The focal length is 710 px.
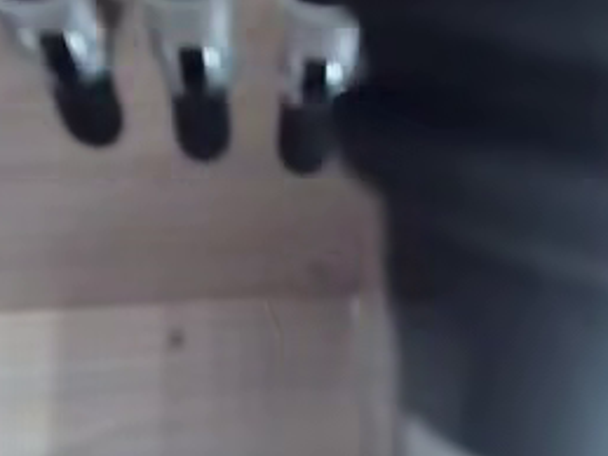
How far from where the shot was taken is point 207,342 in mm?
515

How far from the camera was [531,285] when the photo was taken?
0.087m

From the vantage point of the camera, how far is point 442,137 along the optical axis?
63mm

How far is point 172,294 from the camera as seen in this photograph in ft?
1.649

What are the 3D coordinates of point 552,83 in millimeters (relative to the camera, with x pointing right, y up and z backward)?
(20, 11, -59)

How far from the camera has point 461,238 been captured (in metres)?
0.067

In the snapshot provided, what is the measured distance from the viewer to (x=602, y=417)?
0.088 m

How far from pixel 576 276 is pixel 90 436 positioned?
0.462 metres

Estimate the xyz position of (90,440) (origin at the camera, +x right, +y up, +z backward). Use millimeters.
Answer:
(-150, -148, -482)

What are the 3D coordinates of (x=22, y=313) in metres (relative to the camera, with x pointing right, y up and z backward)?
(-0.209, -0.064, -0.521)

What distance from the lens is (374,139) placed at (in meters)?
0.067

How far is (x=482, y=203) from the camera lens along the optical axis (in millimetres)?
64

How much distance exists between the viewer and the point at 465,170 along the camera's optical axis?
63 mm

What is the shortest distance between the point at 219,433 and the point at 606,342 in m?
0.434

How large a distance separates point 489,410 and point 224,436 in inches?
16.18
